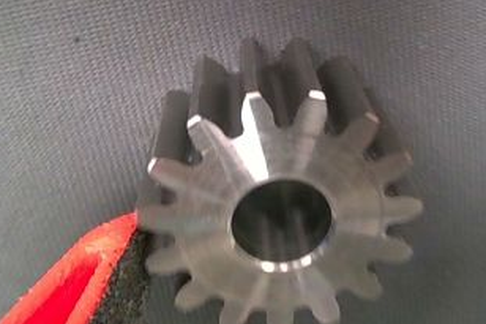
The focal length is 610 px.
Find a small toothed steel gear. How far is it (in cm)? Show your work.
Location: (275, 166)
Edge pixels: (151, 158), (408, 220)
Apparent size = √((408 − 151)² + (220 − 158)²) = 264 px
Real size ≈ 3.8 cm
Depth = focal length × real size / apparent size = 610 × 3.8 / 264 = 8.8 cm
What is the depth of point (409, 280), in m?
0.128
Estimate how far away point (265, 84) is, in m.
0.088
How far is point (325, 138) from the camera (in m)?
0.083
